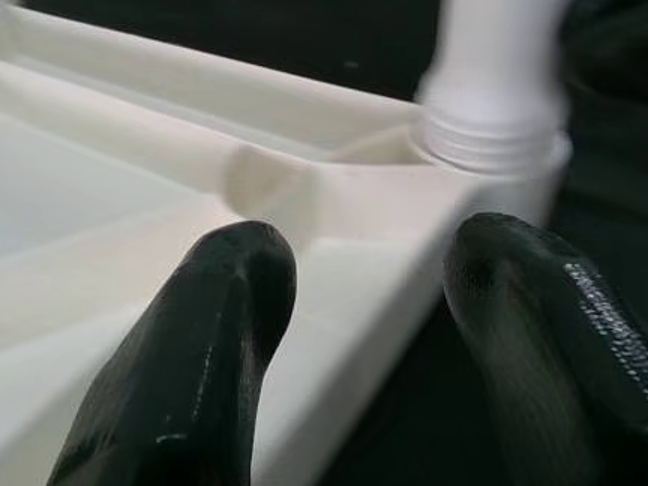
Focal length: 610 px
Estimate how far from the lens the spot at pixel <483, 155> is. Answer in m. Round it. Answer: 0.20 metres.
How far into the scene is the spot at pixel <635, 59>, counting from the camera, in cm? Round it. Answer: 15 centimetres.
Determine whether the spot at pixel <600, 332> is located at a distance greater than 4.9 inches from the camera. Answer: No.
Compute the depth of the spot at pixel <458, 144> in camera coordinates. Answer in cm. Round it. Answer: 20 centimetres.
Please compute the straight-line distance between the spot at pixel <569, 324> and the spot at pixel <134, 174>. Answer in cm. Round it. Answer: 19 centimetres.
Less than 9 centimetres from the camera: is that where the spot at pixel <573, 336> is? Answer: Yes.
